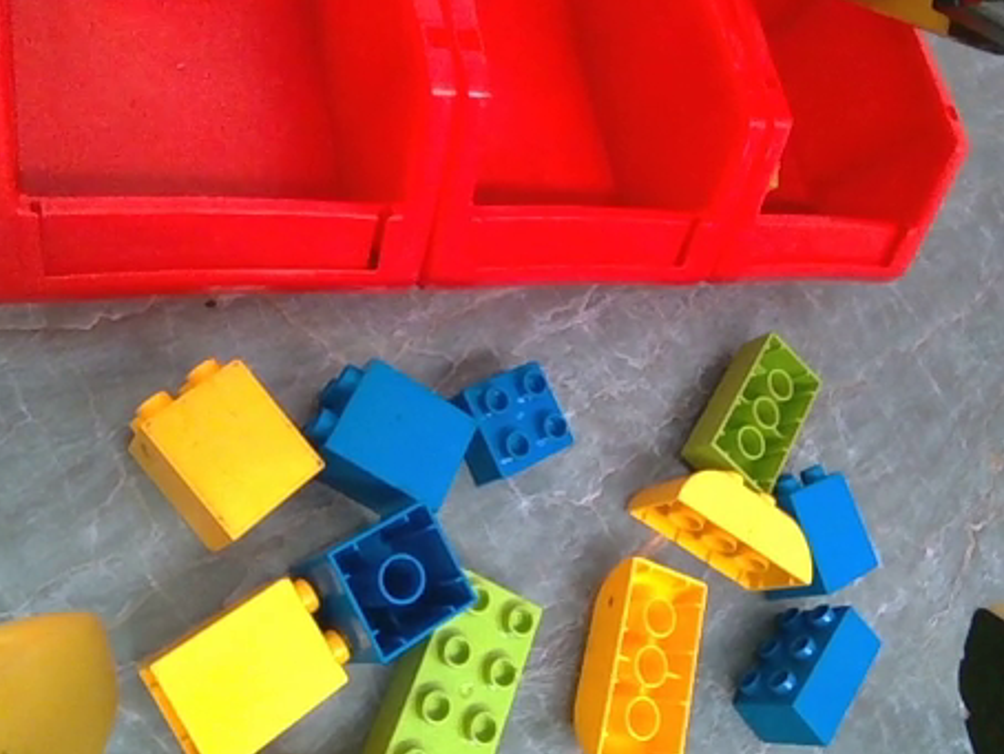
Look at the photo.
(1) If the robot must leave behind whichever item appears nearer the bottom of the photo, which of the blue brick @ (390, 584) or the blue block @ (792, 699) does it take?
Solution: the blue brick
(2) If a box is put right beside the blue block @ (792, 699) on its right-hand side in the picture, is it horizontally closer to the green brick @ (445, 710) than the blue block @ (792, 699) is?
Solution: no
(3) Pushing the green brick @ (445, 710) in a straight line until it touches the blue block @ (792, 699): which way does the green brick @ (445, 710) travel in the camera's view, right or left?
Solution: right
